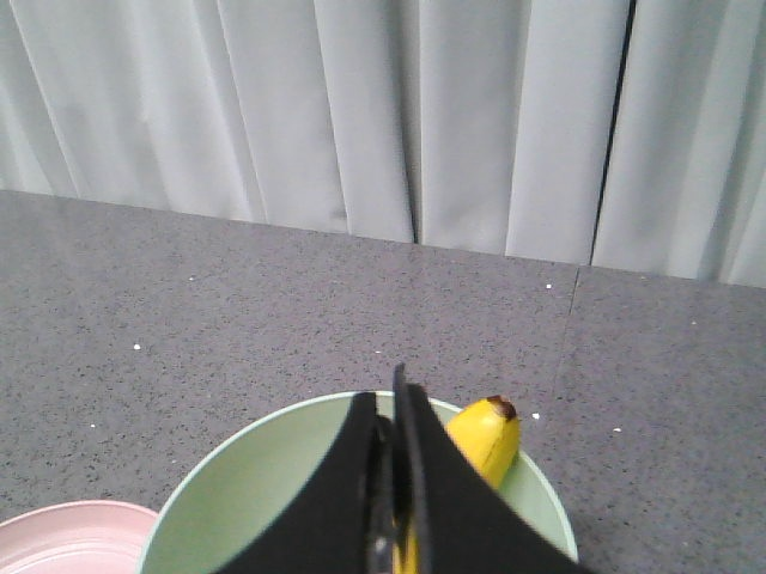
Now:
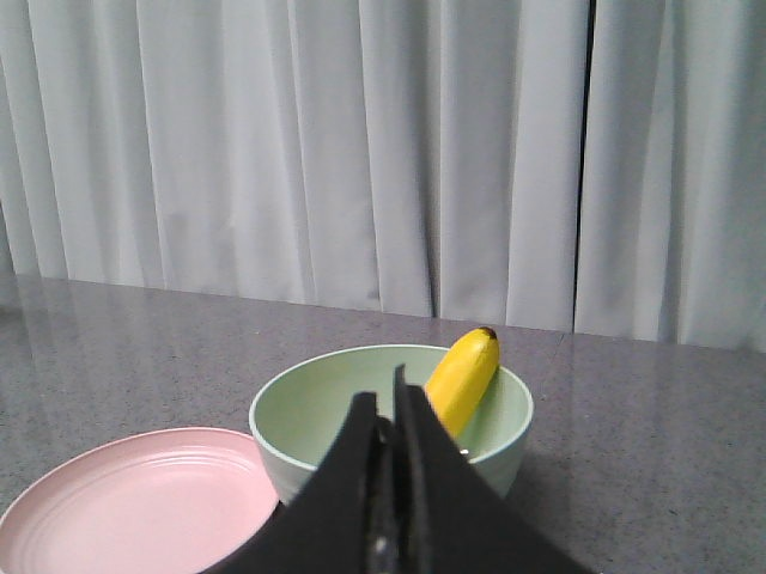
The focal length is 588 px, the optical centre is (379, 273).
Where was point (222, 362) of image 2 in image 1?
[143, 335]
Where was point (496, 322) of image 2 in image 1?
[494, 249]
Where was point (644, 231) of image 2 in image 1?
[701, 139]
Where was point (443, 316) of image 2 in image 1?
[427, 242]
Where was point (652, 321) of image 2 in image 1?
[694, 253]
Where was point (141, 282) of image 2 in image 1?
[49, 190]
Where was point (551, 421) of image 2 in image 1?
[574, 441]
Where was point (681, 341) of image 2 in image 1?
[729, 278]
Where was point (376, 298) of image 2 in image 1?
[341, 217]
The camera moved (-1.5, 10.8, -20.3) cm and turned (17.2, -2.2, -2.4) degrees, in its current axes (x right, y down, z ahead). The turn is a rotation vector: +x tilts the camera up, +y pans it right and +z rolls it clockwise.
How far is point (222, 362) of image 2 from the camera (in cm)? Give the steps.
Match in image 1: (143, 335)
Lens distortion: small
With the camera's turn undone = (143, 335) rotated by (-17.2, 2.2, 2.4) degrees = (145, 512)
Shift in y = 512 - 362 = 150 px
Pixels from centre = 512 - 273 = 239 px
Depth = (focal length · move down - pixels from centre · move ahead) / shift = (588 · 10.8 - 239 · (-20.3)) / 150 = (6350.4 - (-4851.7)) / 150 = 11202.1 / 150 = 74.7 cm
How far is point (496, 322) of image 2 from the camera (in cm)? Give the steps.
Match in image 1: (494, 249)
Lens distortion: small
With the camera's turn undone = (494, 249) rotated by (-17.2, 2.2, 2.4) degrees = (519, 435)
Shift in y = 435 - 322 = 113 px
Pixels from centre = 435 - 273 = 162 px
Depth = (focal length · move down - pixels from centre · move ahead) / shift = (588 · 10.8 - 162 · (-20.3)) / 113 = (6350.4 - (-3288.6)) / 113 = 9639 / 113 = 85.3 cm
